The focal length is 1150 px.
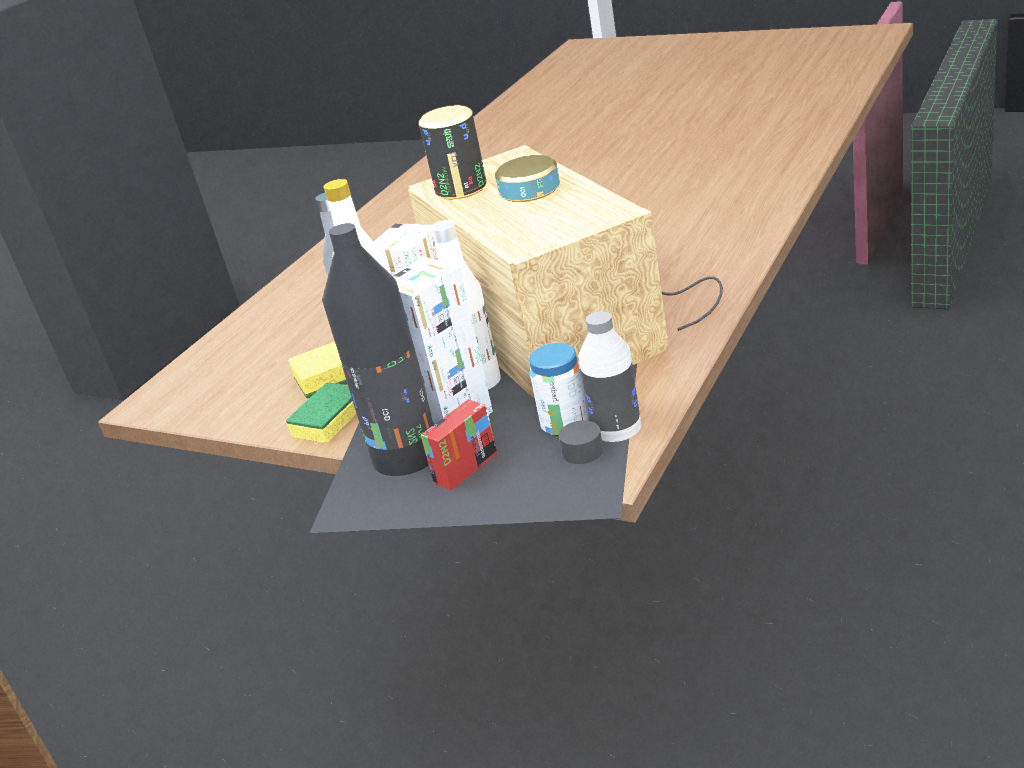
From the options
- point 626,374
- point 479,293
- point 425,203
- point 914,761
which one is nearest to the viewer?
point 626,374

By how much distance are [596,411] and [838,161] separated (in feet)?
2.933

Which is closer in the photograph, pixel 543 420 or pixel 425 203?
pixel 543 420

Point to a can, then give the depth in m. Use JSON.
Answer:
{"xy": [527, 178], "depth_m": 1.507}

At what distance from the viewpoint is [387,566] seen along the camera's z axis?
2.576 metres

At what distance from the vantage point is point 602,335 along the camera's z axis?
1.316 metres

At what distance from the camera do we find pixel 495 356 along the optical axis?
152.7 centimetres

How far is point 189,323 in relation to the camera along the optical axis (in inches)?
145.08

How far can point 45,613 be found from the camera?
8.723ft

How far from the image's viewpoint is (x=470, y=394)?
1.439 meters

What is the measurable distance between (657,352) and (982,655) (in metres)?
0.995

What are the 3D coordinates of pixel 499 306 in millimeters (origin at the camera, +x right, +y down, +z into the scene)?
(-16, -99, 1472)

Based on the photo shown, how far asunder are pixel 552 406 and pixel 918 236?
193.3 centimetres

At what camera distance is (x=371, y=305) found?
1.277 meters

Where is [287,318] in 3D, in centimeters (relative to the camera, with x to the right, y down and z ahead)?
(-35.7, -10.4, 182.2)

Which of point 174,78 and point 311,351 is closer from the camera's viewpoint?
point 311,351

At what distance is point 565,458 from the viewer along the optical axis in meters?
1.358

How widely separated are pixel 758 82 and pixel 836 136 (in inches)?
14.44
